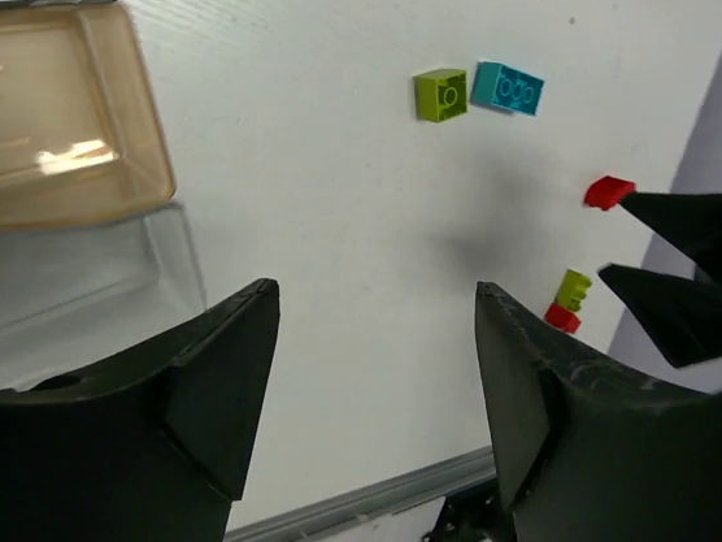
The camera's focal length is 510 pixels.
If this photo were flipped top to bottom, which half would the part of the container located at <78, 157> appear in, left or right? left
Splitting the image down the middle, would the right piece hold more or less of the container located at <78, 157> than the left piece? less
